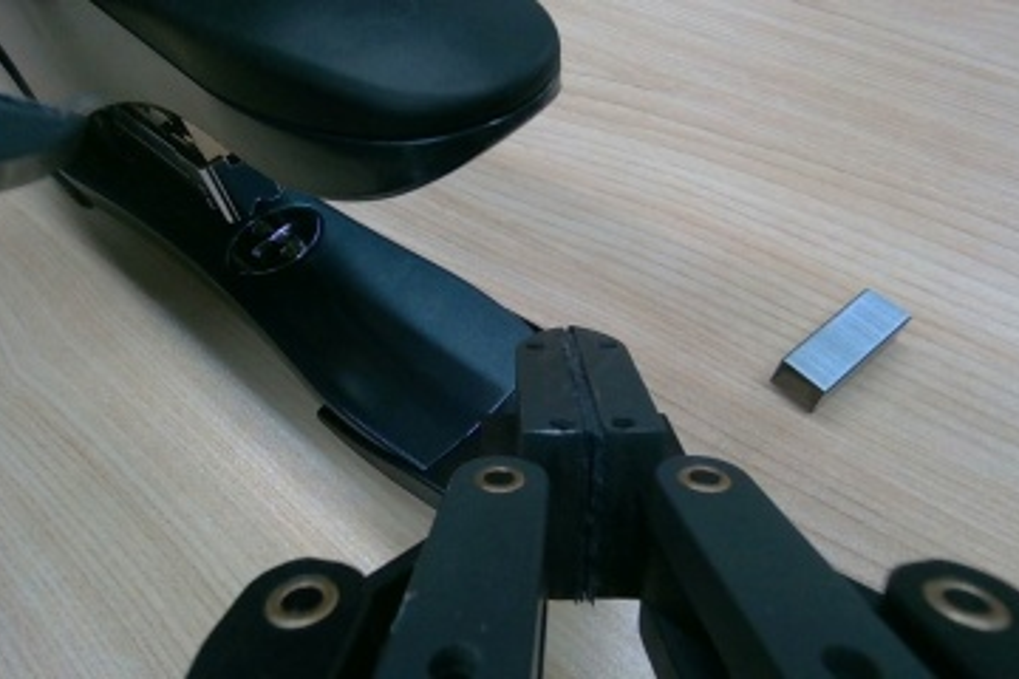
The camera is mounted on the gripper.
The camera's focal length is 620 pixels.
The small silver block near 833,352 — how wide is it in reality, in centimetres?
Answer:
About 1.2 cm.
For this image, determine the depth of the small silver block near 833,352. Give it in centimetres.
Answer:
About 14.7 cm.
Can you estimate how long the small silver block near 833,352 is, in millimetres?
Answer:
About 35 mm.
